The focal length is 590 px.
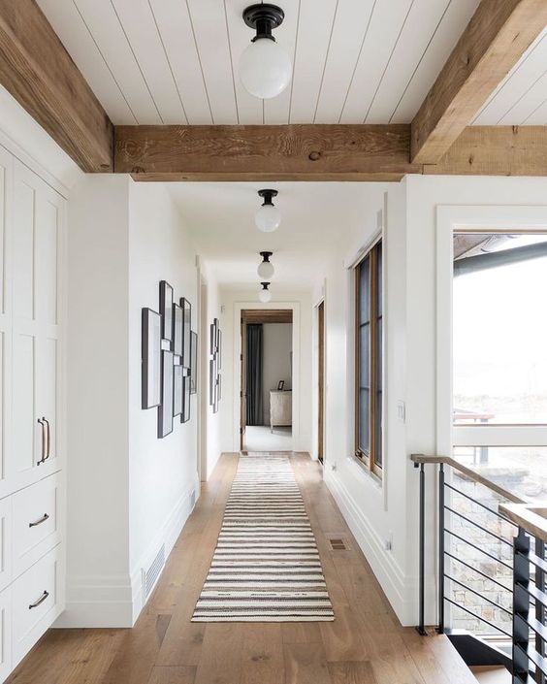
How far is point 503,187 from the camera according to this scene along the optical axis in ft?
9.66

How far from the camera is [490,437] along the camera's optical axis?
3014mm

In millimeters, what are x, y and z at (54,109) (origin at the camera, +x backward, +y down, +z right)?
(-2156, -850, -798)

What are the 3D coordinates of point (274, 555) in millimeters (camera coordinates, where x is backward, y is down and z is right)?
(-3910, 1412, 10)

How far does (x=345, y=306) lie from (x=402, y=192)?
1.97 metres

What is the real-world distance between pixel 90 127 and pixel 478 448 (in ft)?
7.78

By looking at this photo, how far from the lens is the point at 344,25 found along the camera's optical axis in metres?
1.99

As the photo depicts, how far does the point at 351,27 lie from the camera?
200cm

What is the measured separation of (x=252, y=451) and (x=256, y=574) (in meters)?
5.30

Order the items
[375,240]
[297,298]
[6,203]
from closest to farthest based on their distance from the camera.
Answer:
[6,203]
[375,240]
[297,298]

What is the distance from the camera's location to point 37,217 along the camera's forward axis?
2.52 metres

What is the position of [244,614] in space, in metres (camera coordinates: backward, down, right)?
(-2.98, 1.37, -0.14)

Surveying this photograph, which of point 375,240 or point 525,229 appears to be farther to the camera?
point 375,240

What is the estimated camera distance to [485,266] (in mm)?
3105

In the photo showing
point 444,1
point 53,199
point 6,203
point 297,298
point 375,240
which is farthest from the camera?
point 297,298

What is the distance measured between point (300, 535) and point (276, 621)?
1.49 meters

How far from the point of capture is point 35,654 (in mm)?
2555

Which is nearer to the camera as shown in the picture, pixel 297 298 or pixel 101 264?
pixel 101 264

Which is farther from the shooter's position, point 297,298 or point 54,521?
point 297,298

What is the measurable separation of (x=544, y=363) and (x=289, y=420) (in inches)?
372

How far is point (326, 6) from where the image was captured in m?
1.88

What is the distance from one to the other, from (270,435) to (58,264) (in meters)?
8.66

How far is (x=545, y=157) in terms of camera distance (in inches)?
115
